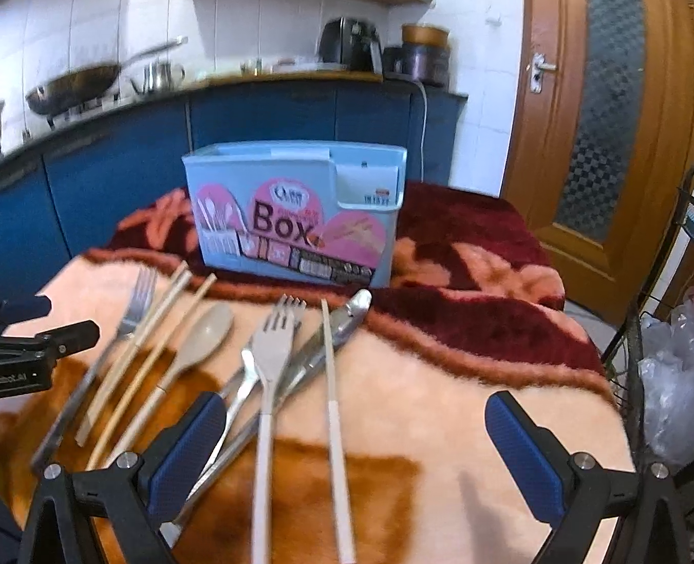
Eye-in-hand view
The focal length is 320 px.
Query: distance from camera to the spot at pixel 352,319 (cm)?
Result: 22.3 centimeters.
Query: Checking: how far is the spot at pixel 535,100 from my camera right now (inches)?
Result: 38.1 inches.
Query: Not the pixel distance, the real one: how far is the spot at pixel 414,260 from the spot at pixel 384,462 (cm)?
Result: 20.9 centimeters.
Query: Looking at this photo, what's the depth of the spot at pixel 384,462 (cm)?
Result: 14.0 centimeters.
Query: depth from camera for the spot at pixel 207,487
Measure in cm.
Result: 12.1 centimeters.
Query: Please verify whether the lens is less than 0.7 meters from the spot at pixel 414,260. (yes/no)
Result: Yes.
